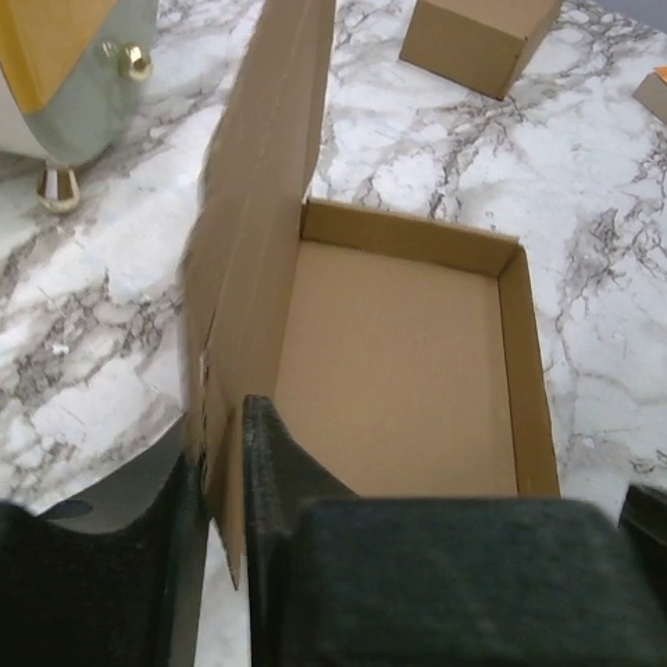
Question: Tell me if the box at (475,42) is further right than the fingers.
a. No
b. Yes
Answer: b. Yes

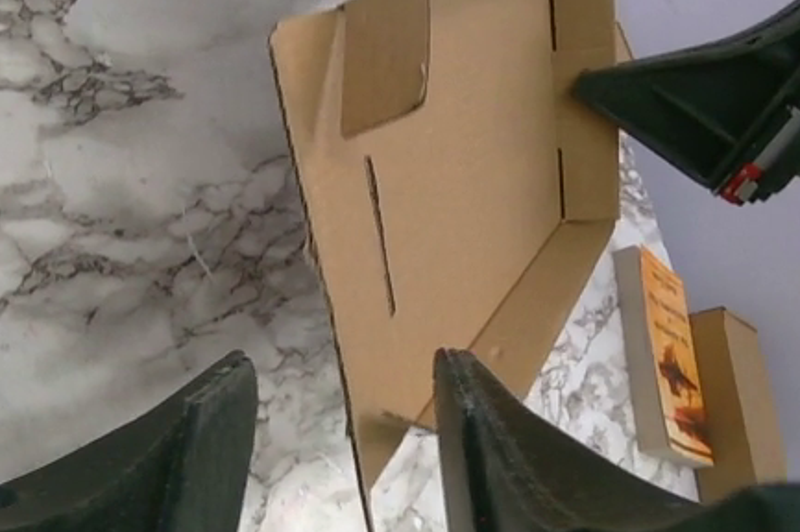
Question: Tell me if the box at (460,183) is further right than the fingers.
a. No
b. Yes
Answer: b. Yes

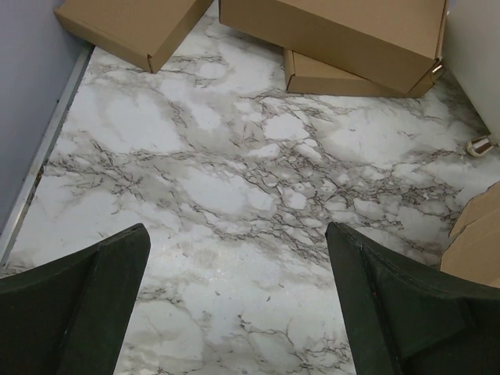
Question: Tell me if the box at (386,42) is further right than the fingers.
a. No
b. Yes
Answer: b. Yes

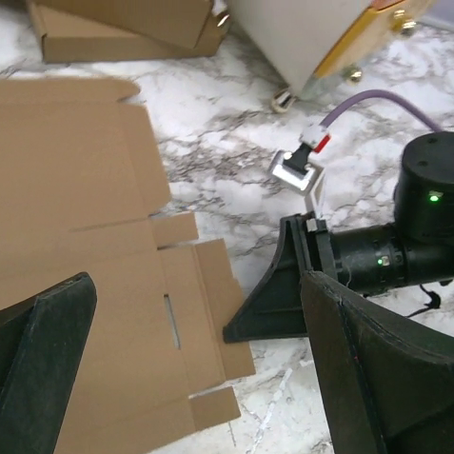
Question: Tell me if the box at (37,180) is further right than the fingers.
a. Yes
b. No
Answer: b. No

